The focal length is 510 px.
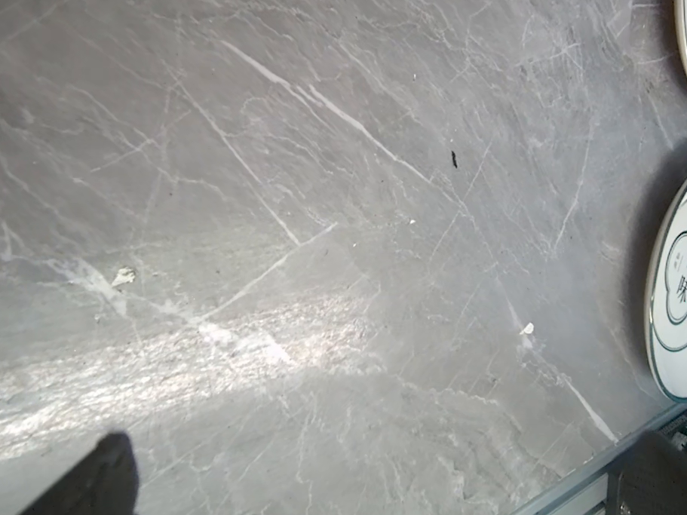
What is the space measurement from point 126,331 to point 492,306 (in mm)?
204

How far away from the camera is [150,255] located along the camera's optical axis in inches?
7.97

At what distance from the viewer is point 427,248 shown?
274 mm

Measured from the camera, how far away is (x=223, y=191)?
0.210 meters

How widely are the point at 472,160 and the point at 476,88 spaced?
38mm

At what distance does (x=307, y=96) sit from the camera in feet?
0.715

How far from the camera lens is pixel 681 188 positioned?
0.377 m

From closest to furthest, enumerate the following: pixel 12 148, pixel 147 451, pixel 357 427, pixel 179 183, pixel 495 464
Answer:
1. pixel 12 148
2. pixel 179 183
3. pixel 147 451
4. pixel 357 427
5. pixel 495 464

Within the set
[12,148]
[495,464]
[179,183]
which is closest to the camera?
[12,148]

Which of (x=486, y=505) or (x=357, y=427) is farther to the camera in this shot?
(x=486, y=505)

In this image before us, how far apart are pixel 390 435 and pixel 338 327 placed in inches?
2.86

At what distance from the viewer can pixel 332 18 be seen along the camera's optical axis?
21.4 cm

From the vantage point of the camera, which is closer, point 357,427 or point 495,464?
point 357,427

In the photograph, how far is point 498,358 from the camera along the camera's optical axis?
12.82 inches

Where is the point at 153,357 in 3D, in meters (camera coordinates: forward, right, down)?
(0.213, -0.073, 0.034)

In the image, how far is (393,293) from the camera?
26.9 cm

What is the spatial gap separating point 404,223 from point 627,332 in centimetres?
25.8

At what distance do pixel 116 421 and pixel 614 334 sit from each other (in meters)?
0.352

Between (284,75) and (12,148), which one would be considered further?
(284,75)

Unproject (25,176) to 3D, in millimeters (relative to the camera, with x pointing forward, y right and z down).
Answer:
(176, -104, -27)

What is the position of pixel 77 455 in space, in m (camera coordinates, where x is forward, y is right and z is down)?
(0.209, -0.096, 0.066)

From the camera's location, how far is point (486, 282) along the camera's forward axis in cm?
30.5

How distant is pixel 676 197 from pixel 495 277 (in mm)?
189
